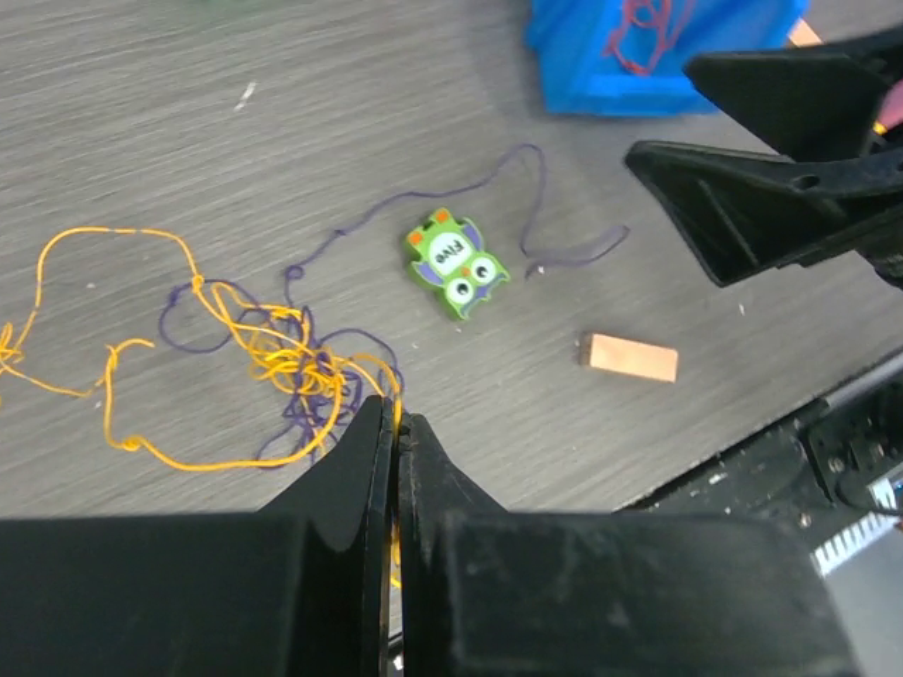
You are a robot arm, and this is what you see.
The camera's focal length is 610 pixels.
Told to pick the object farther right in the photo, which should the robot choose: the green owl block at column 455, row 267 or the wooden block at column 617, row 356?
A) the green owl block
B) the wooden block
B)
Which way would a fan aimed from the wooden block at column 617, row 356 at the green owl block at column 455, row 267 push the air, right or left as seen by the camera?
A) left
B) right
A)
Suppose a fan blew on the blue bin at column 589, row 85 from the side that faces the centre of the picture. Which way would it get pushed, left or right?
A) right
B) left
A)
Sharing only one half of the picture, right or left, which half would mostly leave out the blue bin at column 589, row 85?
A) left
B) right
A)
